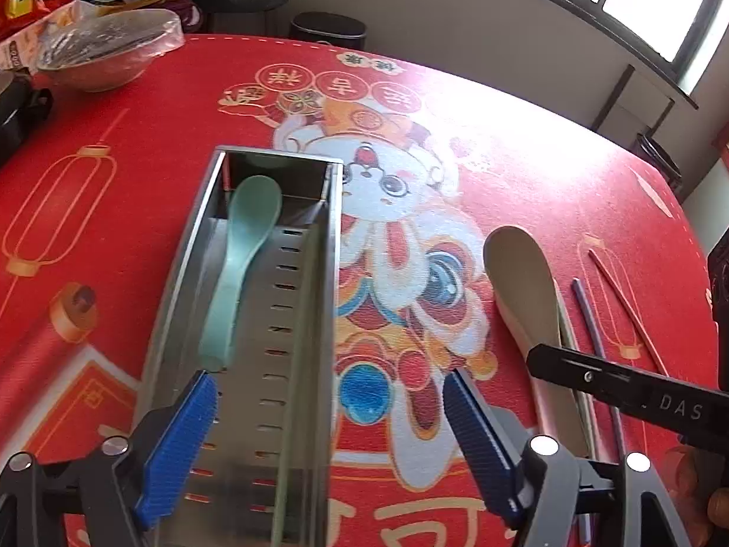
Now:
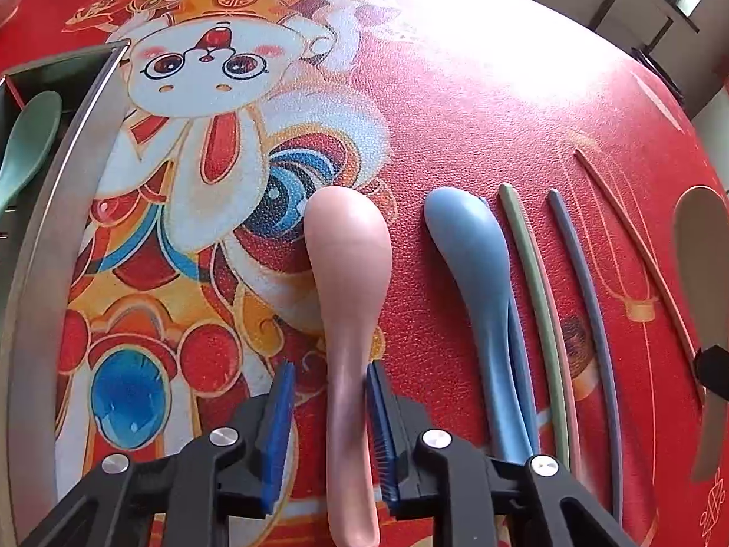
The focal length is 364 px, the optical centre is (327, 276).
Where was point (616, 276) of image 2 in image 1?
[613, 331]
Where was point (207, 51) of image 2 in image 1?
[364, 168]
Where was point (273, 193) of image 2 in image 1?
[433, 278]
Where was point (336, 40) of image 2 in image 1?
[444, 170]
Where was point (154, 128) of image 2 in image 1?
[348, 224]
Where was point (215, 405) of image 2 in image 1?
[419, 395]
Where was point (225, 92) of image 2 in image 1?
[388, 205]
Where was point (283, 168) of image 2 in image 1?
[435, 263]
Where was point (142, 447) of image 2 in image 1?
[376, 422]
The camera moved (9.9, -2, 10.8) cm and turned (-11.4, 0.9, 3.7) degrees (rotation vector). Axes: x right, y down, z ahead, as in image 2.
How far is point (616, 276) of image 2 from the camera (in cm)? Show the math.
Match in image 1: (613, 331)
Lens distortion: too large to triangulate
Depth by eye ~ 17.4 cm
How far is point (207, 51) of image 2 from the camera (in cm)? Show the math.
Match in image 1: (364, 168)
Lens distortion: too large to triangulate
Depth by eye ~ 19.4 cm
